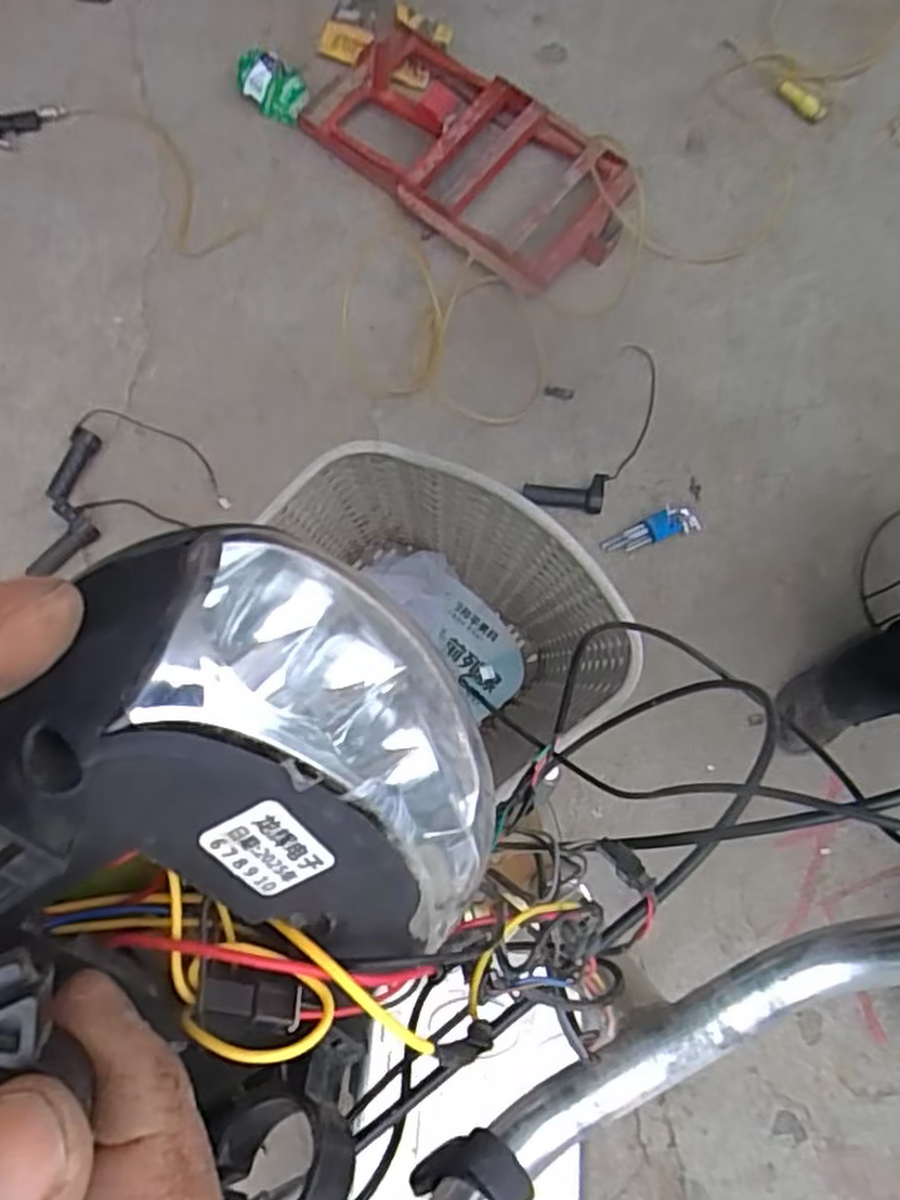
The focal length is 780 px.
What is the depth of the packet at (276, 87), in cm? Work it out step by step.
Opposite edges: (237, 61), (304, 107)
Actual span ≈ 15.8 cm
Span in pixels = √((304 − 237)² + (107 − 61)²) = 81 px
Distance = focal length × actual span / span in pixels = 780 × 15.8 / 81 = 152.1 cm
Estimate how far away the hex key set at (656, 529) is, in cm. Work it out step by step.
Opposite edges: (601, 544), (697, 516)
Actual span ≈ 17.4 cm
Span in pixels = √((697 − 601)² + (544 − 516)²) = 100 px
Distance = focal length × actual span / span in pixels = 780 × 17.4 / 100 = 135.7 cm
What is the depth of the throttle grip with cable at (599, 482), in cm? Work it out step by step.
Opposite edges: (652, 354), (538, 506)
Actual span ≈ 33.7 cm
Span in pixels = √((652 − 538)² + (506 − 354)²) = 190 px
Distance = focal length × actual span / span in pixels = 780 × 33.7 / 190 = 138.3 cm
